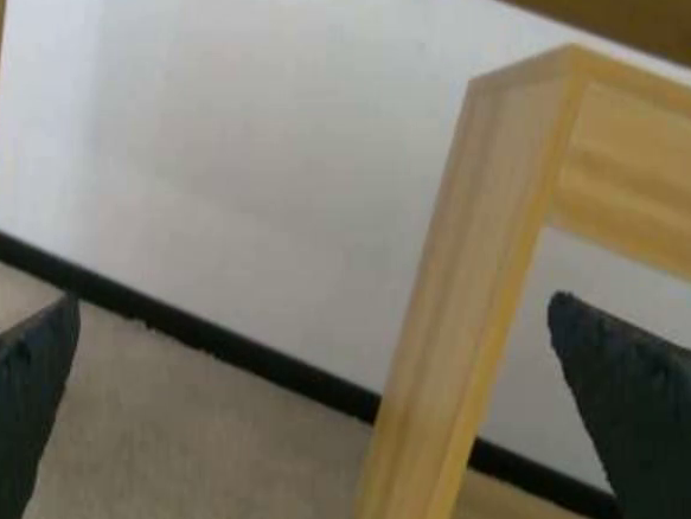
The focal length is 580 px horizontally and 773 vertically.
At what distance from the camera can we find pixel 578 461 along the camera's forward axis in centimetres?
114.4

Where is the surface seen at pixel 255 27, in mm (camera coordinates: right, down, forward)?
(-170, -320, 1077)

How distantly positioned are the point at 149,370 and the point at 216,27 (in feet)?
1.618

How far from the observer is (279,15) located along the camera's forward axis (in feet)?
3.518

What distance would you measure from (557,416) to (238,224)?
66.9cm

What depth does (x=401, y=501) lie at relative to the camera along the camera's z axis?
0.588m

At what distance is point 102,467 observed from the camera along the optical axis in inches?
29.60

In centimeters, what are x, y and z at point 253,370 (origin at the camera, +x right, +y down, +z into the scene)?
(-19.0, 16.8, 115.0)

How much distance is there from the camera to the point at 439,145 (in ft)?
3.583

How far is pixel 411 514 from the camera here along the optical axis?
537 millimetres

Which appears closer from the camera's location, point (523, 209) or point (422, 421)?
point (523, 209)

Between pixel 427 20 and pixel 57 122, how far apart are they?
2.389 feet

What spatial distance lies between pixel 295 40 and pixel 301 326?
0.406 meters

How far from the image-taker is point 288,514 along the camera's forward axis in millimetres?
833

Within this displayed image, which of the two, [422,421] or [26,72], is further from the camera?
[26,72]

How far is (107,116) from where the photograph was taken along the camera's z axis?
1.108 meters

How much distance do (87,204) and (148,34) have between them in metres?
0.285

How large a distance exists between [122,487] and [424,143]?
0.688 m

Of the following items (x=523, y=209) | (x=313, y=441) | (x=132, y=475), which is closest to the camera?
(x=523, y=209)

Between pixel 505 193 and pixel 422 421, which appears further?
pixel 422 421

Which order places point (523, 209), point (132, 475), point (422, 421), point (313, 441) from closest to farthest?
point (523, 209), point (422, 421), point (132, 475), point (313, 441)

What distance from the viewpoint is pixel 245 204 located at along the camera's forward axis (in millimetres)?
1120

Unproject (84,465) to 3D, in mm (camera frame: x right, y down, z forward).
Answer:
(-360, 212, 743)
